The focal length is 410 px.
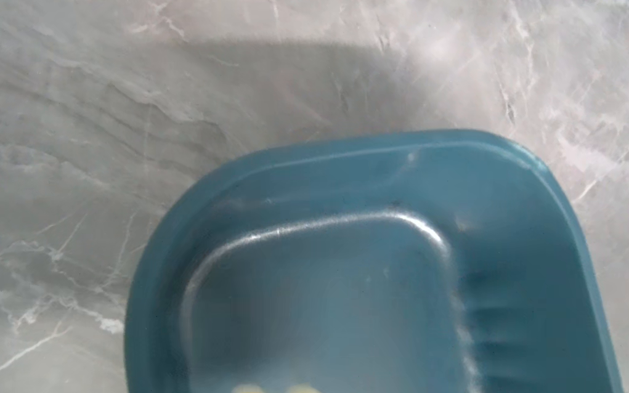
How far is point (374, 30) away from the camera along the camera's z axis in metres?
0.23

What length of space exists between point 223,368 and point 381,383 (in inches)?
2.86

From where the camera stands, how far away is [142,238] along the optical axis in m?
0.17

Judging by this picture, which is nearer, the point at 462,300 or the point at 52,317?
the point at 52,317

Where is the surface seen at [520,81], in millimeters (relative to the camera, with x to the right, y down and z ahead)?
(126, -65, 263)

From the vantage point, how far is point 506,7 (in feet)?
0.90

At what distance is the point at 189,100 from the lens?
186 millimetres

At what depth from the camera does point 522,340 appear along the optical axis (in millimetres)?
179

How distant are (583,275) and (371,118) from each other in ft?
0.38

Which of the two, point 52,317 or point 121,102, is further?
point 121,102

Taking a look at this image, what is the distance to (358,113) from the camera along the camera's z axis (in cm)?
21.6

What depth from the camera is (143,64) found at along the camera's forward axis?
0.601 ft

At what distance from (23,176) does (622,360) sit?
1.058ft

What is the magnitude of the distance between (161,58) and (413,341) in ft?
0.55

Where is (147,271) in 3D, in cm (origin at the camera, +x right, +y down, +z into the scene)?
(-4.4, 1.9, 10.6)

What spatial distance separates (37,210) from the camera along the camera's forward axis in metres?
0.16

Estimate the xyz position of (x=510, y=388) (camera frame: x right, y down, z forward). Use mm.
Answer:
(90, 84, 185)

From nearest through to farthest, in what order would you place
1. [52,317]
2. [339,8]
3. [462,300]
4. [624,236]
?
[52,317] → [462,300] → [339,8] → [624,236]

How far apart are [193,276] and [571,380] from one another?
0.16 metres

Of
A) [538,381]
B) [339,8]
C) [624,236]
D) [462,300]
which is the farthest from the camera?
[624,236]

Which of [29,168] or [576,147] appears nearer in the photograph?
[29,168]

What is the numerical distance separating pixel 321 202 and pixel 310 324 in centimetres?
5.1

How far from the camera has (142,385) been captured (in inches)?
3.88
